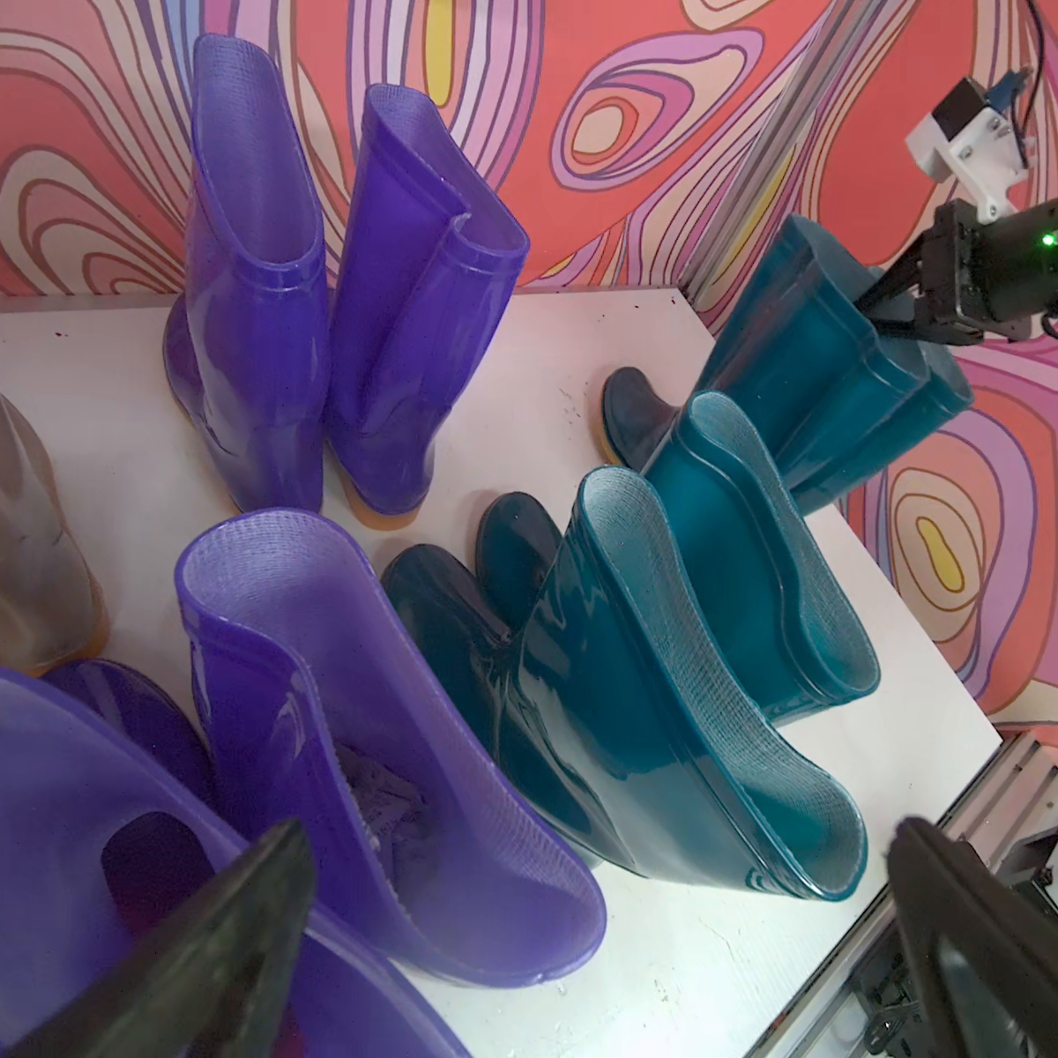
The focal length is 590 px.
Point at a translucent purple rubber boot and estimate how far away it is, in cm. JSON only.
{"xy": [434, 240], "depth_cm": 33.3}
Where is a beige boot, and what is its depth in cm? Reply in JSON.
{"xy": [5, 578], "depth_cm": 26.8}
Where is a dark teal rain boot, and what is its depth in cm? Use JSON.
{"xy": [599, 696], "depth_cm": 24.6}
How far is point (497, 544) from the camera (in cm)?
50.1
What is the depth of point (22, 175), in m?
0.442
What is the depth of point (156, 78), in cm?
44.3
